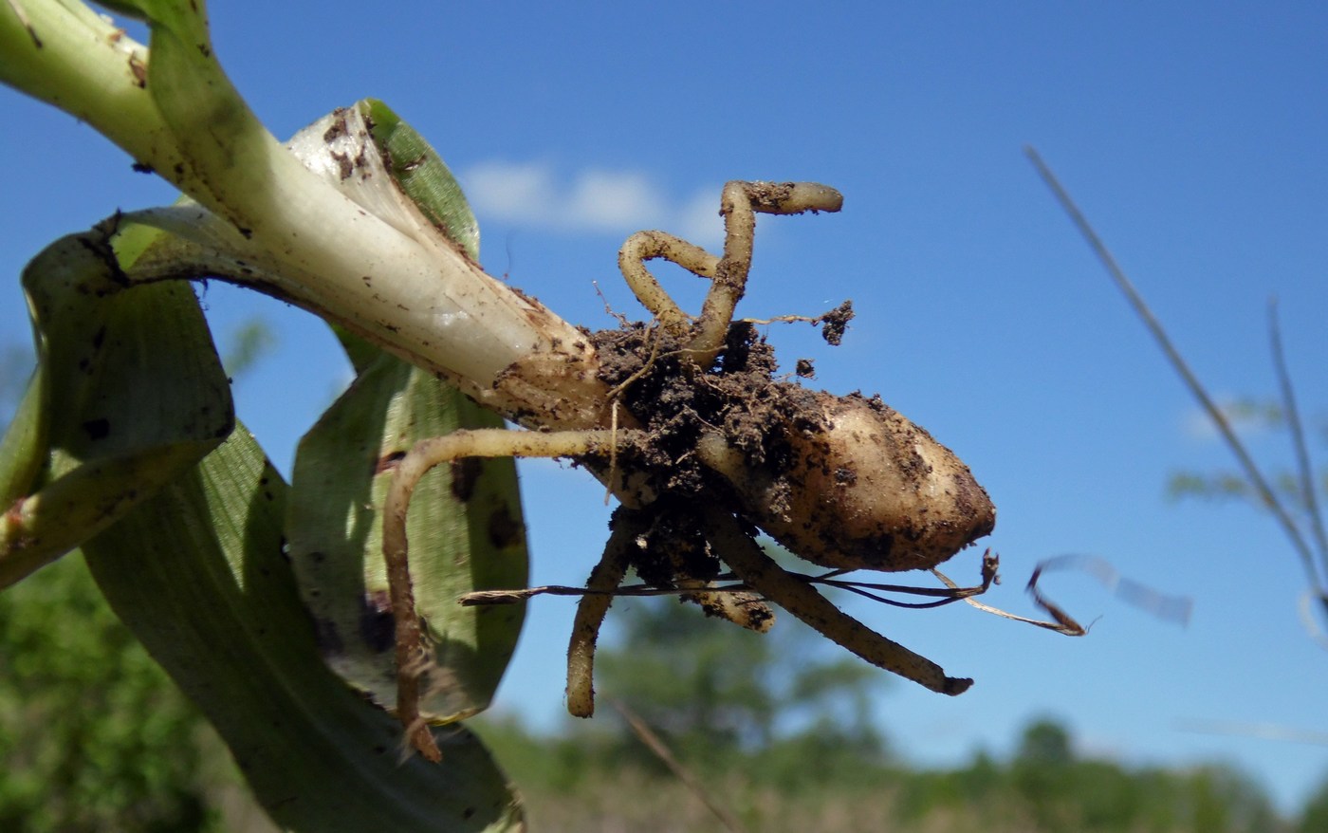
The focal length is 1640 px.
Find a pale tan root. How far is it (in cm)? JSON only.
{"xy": [398, 543], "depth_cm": 15.7}
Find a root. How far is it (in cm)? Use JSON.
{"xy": [822, 610], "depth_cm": 17.3}
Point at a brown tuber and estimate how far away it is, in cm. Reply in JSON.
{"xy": [858, 490], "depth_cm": 17.1}
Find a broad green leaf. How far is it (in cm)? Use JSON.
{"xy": [441, 504], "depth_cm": 18.9}
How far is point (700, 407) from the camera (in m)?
0.17
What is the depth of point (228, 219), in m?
0.17
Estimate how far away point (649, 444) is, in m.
0.17
